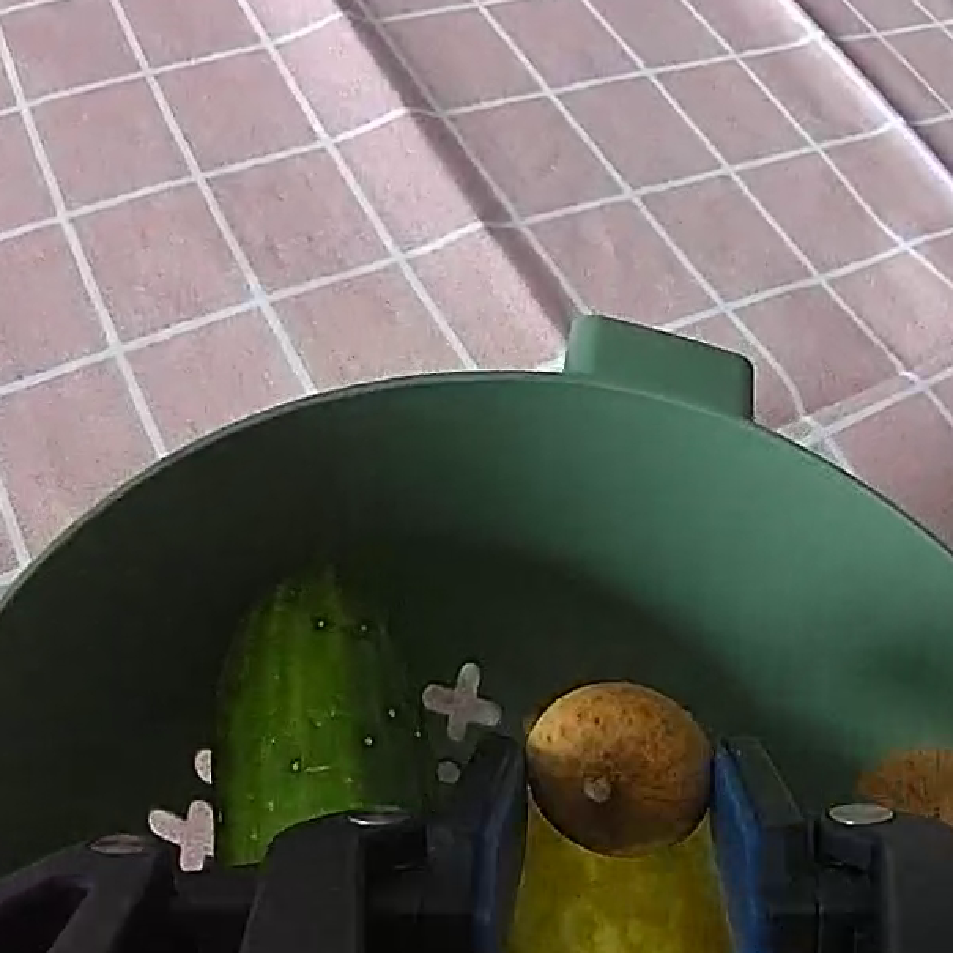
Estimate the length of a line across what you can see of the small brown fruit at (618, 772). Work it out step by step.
Actual size ≈ 2.2 cm
Opposite edges: (618, 682), (618, 854)
Size in the image = 854 - 682 = 172 px
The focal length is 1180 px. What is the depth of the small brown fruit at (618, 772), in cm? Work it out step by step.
Depth = focal length · actual size / size in the image = 1180 · 2.2 / 172 = 15.1 cm
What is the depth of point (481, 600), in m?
0.223
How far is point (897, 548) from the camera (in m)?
0.200
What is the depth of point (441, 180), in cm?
30.8
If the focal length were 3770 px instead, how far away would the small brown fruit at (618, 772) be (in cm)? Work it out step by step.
Depth = focal length · actual size / size in the image = 3770 · 2.2 / 172 = 48.2 cm
